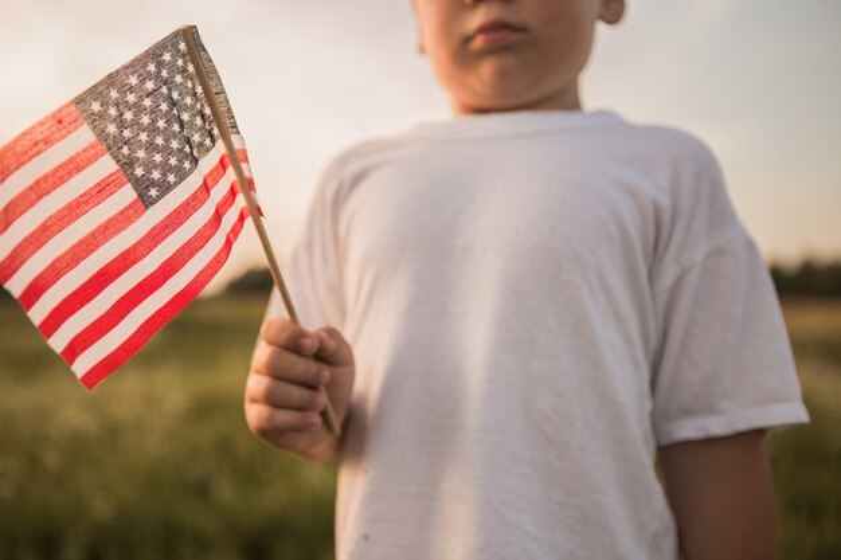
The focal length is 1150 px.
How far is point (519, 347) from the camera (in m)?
0.617
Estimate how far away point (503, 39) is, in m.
0.639
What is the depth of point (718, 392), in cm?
61.8
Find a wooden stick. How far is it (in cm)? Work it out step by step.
Pixel: (251, 203)
Edges: (183, 26), (336, 433)
Size in pixels = √((336 - 183)² + (433 - 26)²) = 435 px
Physical size ≈ 24.0 cm
Distance = focal length · physical size / size in pixels = 1150 · 24.0 / 435 = 63.4 cm
